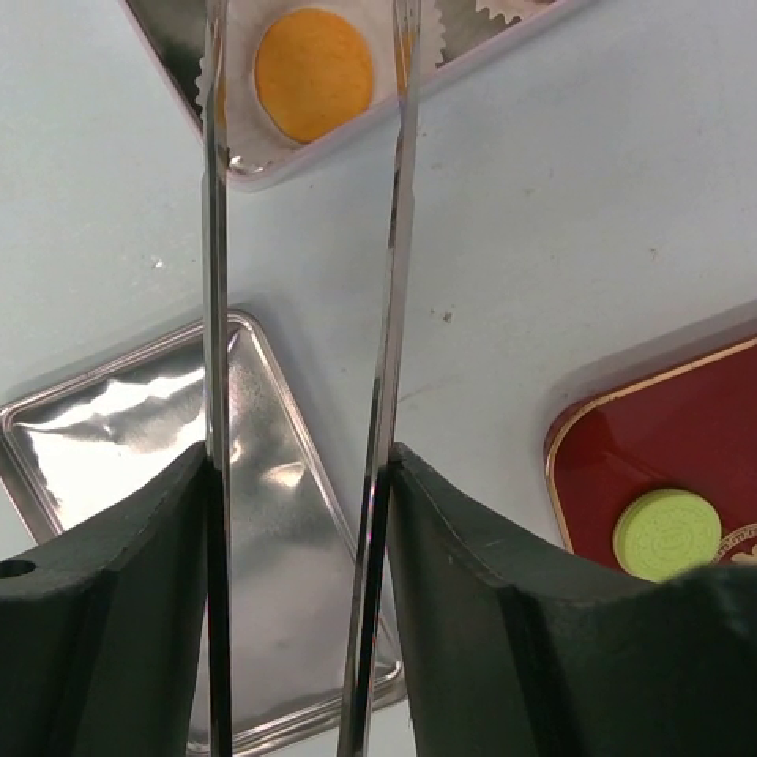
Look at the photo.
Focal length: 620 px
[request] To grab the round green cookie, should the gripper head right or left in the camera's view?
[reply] right
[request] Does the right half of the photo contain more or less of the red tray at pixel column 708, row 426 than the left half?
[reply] more
